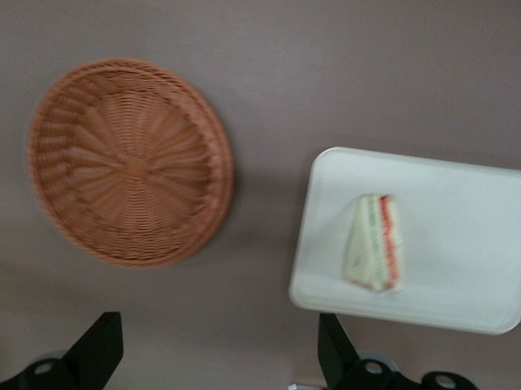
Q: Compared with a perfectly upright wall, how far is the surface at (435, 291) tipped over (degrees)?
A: 89
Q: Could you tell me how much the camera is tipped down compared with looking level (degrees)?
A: 77
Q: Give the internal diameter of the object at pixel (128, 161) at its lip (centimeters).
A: 27.4
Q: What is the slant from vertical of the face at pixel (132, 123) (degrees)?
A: 88
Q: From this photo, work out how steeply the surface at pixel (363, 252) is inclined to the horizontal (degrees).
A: 86
